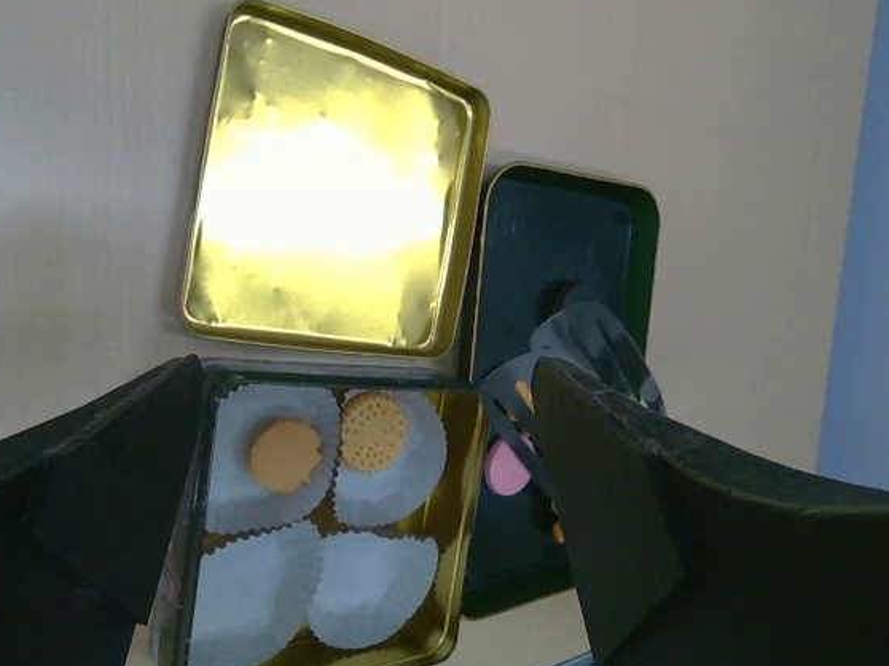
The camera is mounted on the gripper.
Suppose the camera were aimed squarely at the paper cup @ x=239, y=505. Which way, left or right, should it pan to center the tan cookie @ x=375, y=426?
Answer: right
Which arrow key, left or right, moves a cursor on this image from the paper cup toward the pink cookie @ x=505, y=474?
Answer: right
